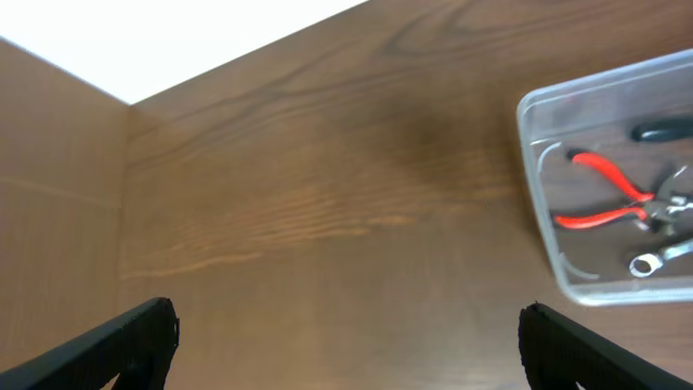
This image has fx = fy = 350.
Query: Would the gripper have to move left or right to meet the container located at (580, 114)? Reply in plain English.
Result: With the gripper as reference, the container located at (580, 114) sits to the right.
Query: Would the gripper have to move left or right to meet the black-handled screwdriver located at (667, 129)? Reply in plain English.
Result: With the gripper as reference, the black-handled screwdriver located at (667, 129) sits to the right.
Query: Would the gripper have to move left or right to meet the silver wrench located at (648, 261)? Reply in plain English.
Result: With the gripper as reference, the silver wrench located at (648, 261) sits to the right.
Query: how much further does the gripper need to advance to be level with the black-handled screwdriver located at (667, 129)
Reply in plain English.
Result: Only counting the approach direction, the black-handled screwdriver located at (667, 129) is forward of the fingertip plane by 260 mm.
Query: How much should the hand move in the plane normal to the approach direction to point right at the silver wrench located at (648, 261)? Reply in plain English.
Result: To line the gripper up with the silver wrench located at (648, 261) in its own frame, it should move 282 mm to the right and 128 mm down.
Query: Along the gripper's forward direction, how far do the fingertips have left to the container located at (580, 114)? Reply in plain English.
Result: Along the tool axis, the container located at (580, 114) sits beyond the tool tip by 277 mm.
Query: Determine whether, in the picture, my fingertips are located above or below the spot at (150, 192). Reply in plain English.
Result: The fingertips appear below the spot at (150, 192) in the picture.
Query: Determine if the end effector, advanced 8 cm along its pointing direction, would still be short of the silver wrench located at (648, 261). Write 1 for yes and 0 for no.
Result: 1
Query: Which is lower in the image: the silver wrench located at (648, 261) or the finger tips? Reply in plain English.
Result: The finger tips are lower in the image.
